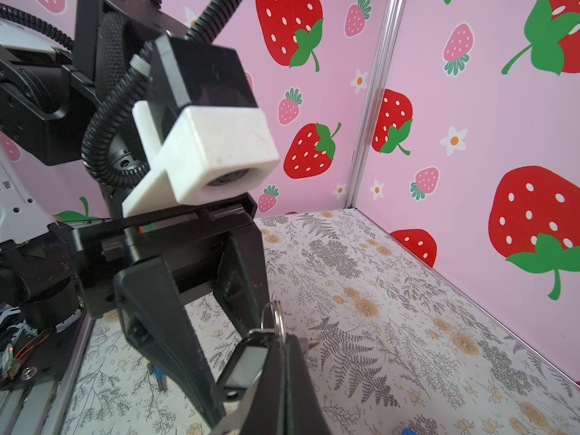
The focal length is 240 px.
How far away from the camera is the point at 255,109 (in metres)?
0.084

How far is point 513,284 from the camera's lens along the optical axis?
50.1cm

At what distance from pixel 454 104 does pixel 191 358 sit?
2.291ft

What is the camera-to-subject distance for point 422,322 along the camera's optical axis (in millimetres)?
479

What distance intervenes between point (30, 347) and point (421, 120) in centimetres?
87.4

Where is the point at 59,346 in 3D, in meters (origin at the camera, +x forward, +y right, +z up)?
(0.347, -0.330, -0.173)

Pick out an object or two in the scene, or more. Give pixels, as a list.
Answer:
- black-tagged key [244, 367]

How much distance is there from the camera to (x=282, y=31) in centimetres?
59.7

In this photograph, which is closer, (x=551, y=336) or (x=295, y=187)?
(x=551, y=336)

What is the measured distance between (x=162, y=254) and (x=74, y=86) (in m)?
0.129

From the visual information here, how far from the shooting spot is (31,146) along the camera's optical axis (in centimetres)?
16.6

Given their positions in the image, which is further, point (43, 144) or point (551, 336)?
point (551, 336)

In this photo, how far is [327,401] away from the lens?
0.341 m

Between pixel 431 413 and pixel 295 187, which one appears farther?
pixel 295 187

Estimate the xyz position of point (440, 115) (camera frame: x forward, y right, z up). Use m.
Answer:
(0.600, 0.370, 0.236)

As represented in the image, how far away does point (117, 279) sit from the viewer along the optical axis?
0.106 m

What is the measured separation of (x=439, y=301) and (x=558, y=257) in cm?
20.5

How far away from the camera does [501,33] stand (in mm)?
475
